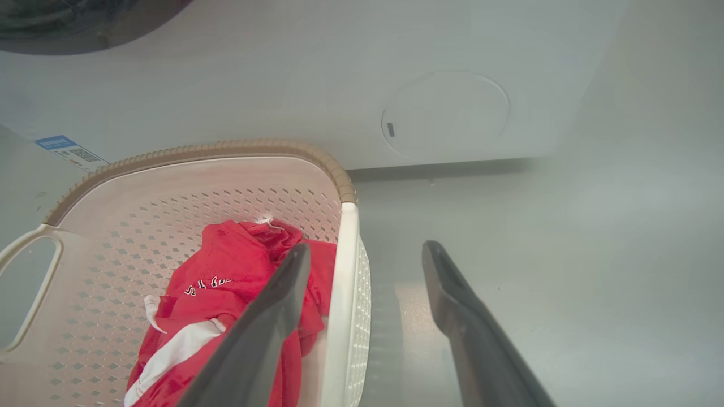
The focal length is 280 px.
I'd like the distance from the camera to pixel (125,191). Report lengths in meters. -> 0.229 m.
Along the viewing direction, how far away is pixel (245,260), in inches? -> 9.4 in.
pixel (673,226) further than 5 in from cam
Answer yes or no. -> Yes.
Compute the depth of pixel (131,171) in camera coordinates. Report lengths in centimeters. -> 21.8 cm.
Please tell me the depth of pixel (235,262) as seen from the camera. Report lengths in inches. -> 9.4 in.
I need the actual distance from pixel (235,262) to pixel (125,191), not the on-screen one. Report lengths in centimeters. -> 10.8 cm.
